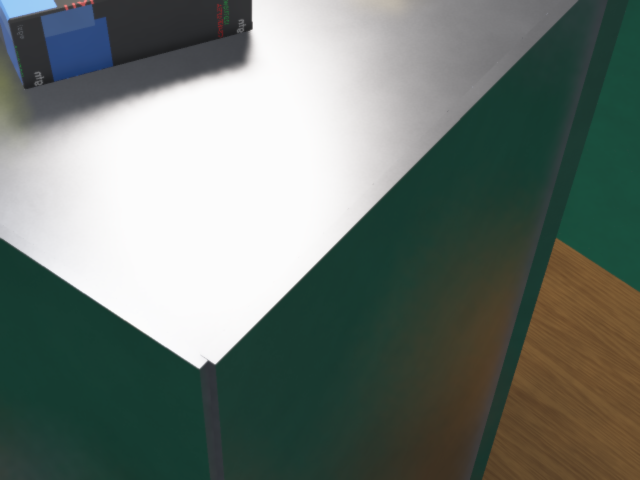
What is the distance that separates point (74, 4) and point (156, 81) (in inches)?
1.54

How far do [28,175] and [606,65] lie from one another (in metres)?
0.28

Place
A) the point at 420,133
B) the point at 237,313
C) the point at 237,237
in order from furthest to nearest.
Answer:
the point at 420,133 → the point at 237,237 → the point at 237,313

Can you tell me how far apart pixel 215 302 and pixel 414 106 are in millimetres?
112

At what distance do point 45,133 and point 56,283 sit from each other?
0.06 meters

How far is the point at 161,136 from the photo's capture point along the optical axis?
33.6 cm

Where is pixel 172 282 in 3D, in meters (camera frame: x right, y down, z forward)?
(-0.044, 0.013, 0.292)

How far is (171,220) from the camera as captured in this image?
1.014ft

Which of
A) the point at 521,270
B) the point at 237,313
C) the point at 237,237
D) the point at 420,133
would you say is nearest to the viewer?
the point at 237,313

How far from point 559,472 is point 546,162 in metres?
0.60

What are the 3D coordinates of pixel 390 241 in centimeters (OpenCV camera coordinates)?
(2.5, 0.1, 34.5)

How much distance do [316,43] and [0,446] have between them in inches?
9.28

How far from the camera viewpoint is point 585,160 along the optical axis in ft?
7.49

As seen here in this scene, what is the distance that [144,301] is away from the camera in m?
0.29

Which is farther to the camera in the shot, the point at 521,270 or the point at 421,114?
the point at 521,270

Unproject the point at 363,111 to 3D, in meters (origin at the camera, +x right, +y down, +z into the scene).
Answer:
(0.015, -0.045, 0.348)

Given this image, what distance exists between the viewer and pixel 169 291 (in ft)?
0.95

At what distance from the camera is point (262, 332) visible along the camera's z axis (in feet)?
0.95

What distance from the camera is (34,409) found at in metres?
0.39

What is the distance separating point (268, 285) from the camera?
0.29m

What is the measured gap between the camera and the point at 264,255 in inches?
11.83

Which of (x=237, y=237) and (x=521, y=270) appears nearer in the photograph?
(x=237, y=237)
